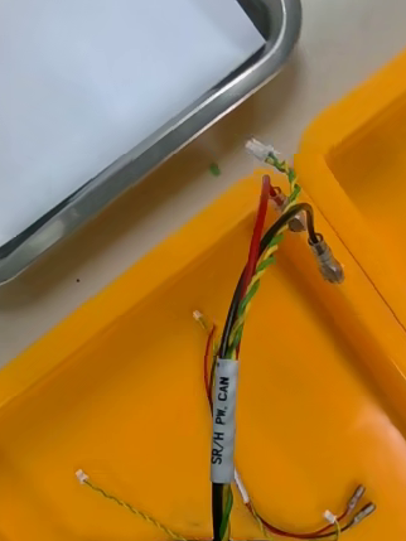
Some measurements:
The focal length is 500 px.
- is the yellow bin at (x=83, y=416) further away than 57 cm from cam
1: No
2: Yes
- 1
- Work out how far point (x=332, y=4) is from the yellow bin at (x=83, y=416).
1: 29.8 cm
2: 52.6 cm
- 1
- Which one's nearer, point (x=54, y=517) or point (x=249, y=178)?
1: point (x=249, y=178)
2: point (x=54, y=517)
- 1
- Point (x=332, y=4) — depth?
1: 30.8 cm
2: 19.1 cm
- 1
- Quick check: how far is point (x=400, y=13) from point (x=249, y=178)?
1: 15.7 cm
2: 50.1 cm
3: 34.0 cm
4: 23.1 cm
- 1
- Depth to point (x=76, y=404), please.
1: 50.4 cm
2: 79.1 cm
3: 32.1 cm
4: 124.1 cm
- 3
- distance point (x=71, y=373) and point (x=76, y=404)
1: 6.2 cm
2: 3.5 cm
3: 2.0 cm
- 3
